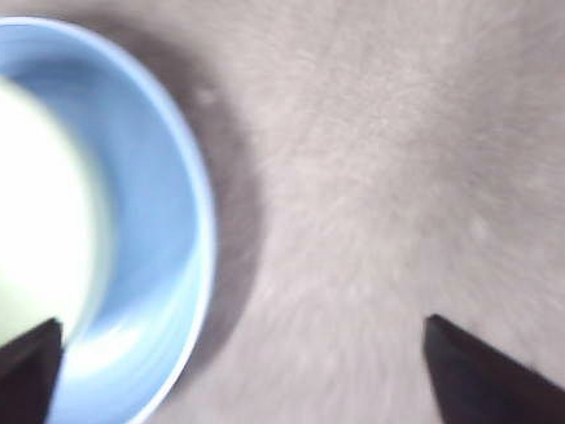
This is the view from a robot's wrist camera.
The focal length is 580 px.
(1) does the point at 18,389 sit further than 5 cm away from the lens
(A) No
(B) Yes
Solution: B
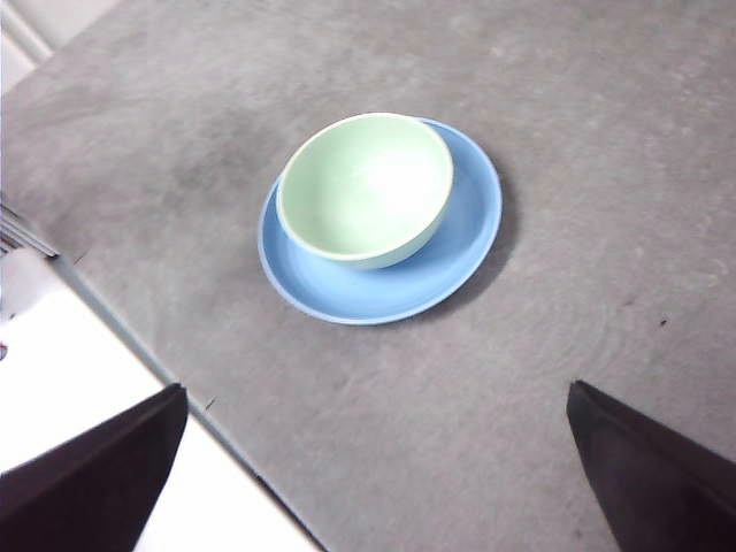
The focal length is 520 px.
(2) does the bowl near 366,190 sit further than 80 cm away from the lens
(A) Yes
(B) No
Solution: B
